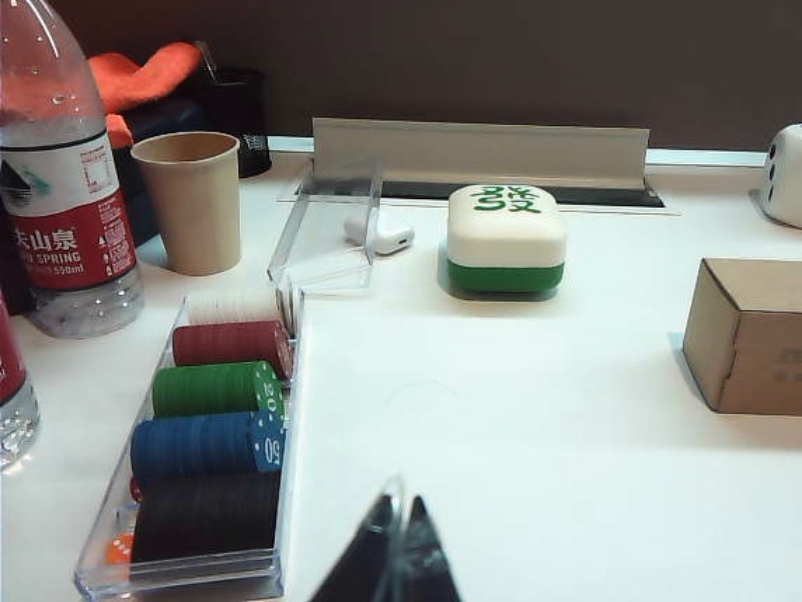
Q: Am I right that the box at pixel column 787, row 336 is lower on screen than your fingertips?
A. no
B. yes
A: A. no
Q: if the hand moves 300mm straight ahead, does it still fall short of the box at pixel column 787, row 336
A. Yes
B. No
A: B. No
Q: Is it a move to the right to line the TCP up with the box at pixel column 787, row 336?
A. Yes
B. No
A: A. Yes
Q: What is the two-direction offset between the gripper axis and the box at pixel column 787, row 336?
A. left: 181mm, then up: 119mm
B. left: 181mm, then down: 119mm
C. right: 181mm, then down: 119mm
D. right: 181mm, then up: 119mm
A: C. right: 181mm, then down: 119mm
